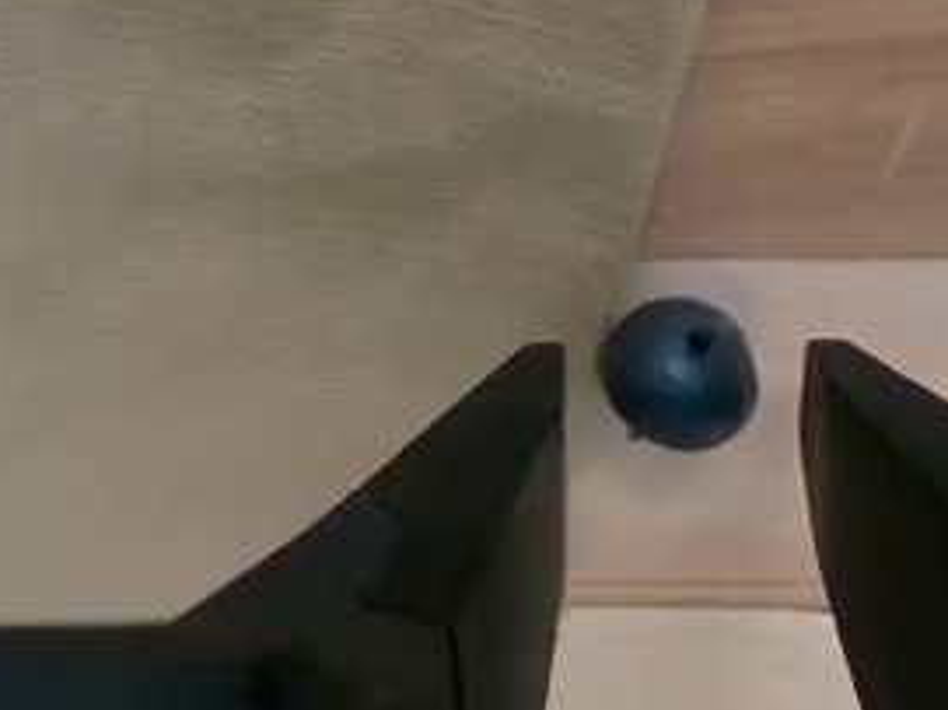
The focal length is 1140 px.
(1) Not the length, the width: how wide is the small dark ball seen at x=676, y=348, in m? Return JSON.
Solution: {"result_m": 0.015}
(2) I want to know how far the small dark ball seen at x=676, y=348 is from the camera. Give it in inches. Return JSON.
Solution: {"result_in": 4.4}
